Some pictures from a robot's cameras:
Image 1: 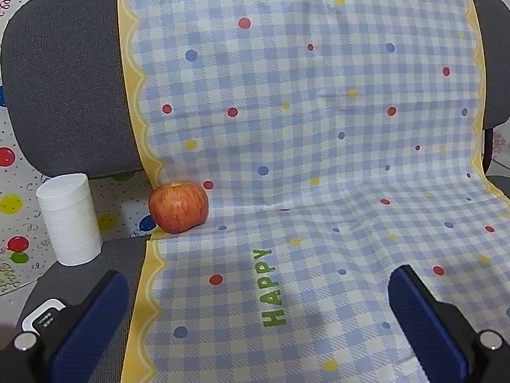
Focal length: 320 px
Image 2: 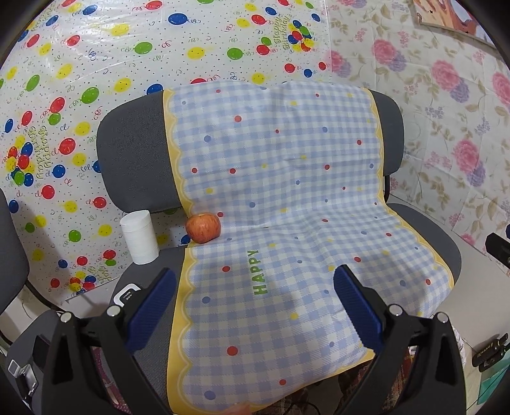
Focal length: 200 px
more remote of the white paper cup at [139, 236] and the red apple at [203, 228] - The red apple.
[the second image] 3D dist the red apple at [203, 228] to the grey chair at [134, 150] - 9 inches.
